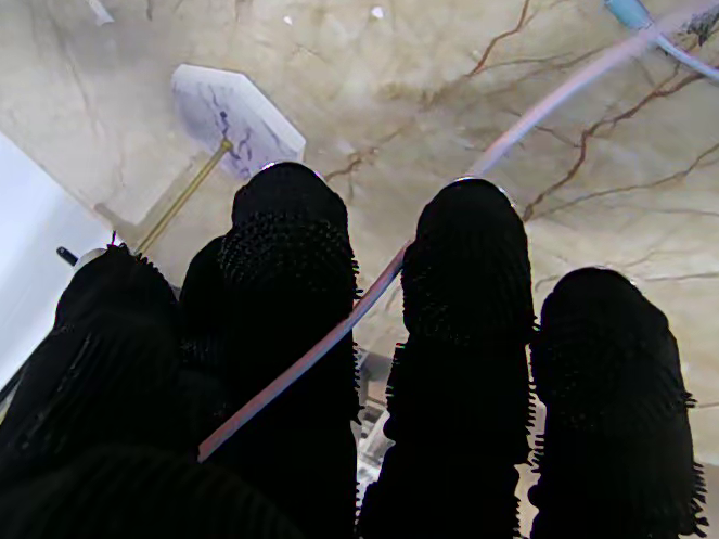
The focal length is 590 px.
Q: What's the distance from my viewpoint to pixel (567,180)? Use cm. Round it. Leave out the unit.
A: 26
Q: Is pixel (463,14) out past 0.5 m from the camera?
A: no
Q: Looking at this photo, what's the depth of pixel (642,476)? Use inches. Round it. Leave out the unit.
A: 4
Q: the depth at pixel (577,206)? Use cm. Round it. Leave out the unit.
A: 27
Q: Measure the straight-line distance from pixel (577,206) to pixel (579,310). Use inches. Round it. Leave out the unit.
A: 7
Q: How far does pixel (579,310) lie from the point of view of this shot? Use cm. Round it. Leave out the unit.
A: 10
